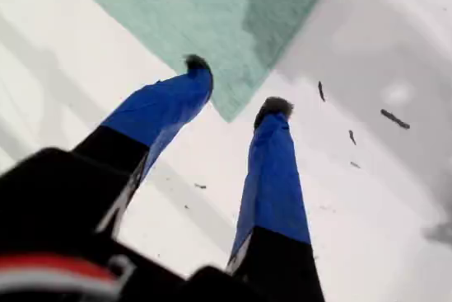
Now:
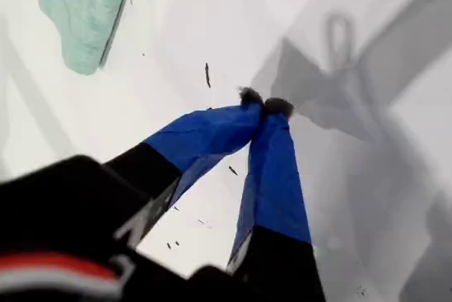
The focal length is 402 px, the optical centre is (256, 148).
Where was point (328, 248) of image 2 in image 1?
out of view
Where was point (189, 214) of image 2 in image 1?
[323, 204]
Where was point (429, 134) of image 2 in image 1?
out of view
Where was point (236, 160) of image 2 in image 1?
[376, 154]
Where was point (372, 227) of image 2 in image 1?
out of view
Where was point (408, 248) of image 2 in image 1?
out of view
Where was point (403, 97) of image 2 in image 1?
out of view
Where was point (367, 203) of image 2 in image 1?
out of view
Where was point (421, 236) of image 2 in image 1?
out of view
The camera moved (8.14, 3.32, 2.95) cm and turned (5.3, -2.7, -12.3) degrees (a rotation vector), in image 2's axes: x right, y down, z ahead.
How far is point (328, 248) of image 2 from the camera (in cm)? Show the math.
In image 1: out of view, so can't triangulate
Depth ≈ 16.7 cm
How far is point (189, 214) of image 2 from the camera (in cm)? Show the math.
In image 1: (323, 204)
Lens distortion: small
Corrected for the turn = (323, 204) rotated by (-5.3, 2.7, 12.3) degrees = (326, 258)
Shift in x = 326 - 189 = 137 px
Pixels from centre = 326 - 256 = 70 px
Depth = (focal length × move right - pixels from centre × move ahead) / shift = (402 × 8.14 - 70 × 2.95) / 137 = (3272.28 - 206.5) / 137 = 3065.78 / 137 = 22.4 cm
